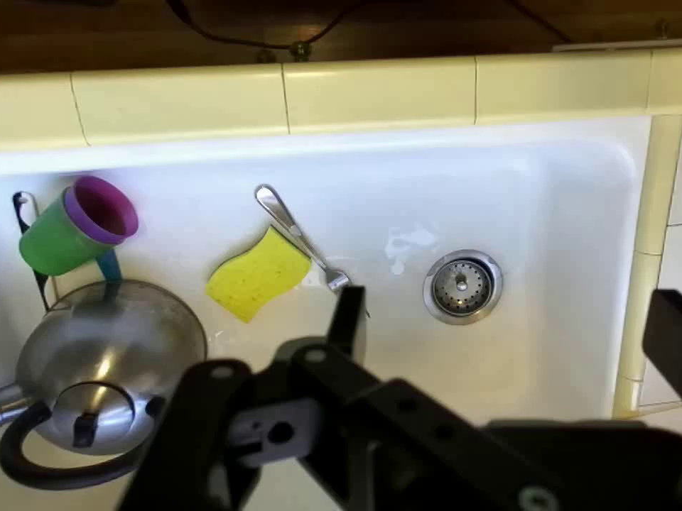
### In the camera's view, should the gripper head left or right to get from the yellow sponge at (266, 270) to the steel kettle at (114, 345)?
Left

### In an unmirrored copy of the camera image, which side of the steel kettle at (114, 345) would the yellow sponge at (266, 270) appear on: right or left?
Right

